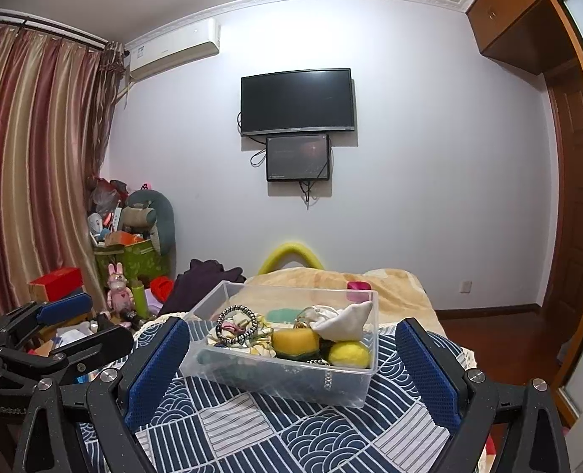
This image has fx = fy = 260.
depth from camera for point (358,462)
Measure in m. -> Its depth is about 0.157 m.
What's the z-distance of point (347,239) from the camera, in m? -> About 1.376 m from the camera.
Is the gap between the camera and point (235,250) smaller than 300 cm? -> yep
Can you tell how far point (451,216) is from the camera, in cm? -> 123.2 cm.
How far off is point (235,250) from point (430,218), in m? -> Somewhere around 1.123 m.
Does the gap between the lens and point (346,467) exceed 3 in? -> yep
